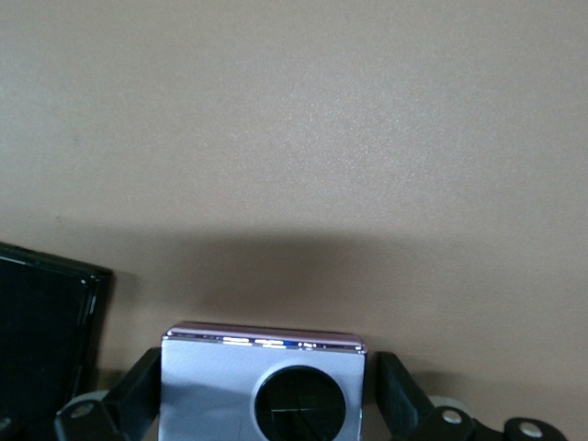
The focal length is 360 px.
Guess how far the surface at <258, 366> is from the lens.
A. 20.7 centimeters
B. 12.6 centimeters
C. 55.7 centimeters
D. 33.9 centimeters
B
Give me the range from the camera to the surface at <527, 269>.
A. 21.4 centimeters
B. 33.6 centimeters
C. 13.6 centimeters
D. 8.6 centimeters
C
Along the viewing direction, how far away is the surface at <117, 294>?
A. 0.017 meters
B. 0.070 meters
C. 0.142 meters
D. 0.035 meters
C
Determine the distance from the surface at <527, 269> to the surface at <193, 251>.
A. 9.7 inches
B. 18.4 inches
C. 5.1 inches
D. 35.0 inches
C
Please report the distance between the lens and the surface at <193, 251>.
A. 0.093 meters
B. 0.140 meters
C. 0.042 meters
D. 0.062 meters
B
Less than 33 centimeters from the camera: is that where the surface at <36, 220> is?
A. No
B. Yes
B
